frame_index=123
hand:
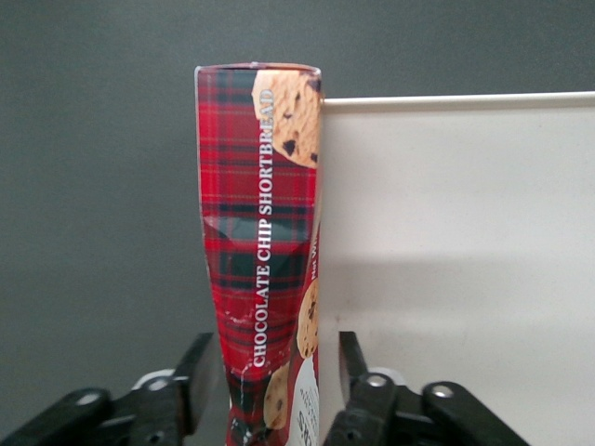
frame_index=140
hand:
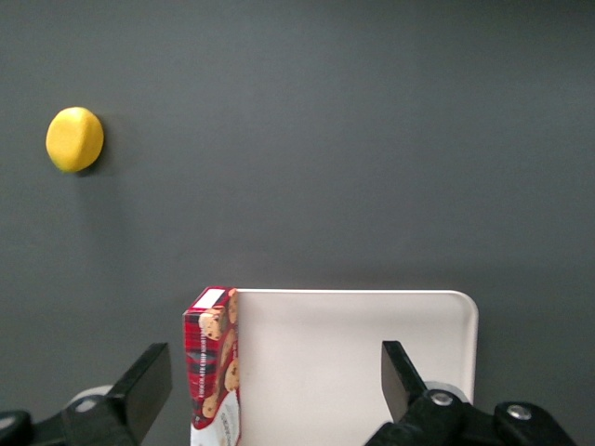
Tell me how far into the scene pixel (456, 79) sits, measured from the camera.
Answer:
About 43.3 centimeters from the camera.
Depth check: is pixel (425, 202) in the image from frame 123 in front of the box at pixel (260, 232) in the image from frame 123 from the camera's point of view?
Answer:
no
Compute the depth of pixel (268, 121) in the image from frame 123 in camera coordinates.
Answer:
Pixel (268, 121) in the image from frame 123 sits about 11.5 centimeters away.
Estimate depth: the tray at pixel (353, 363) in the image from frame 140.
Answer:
Looks like 48.1 centimeters.
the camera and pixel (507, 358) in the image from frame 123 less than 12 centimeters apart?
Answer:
no
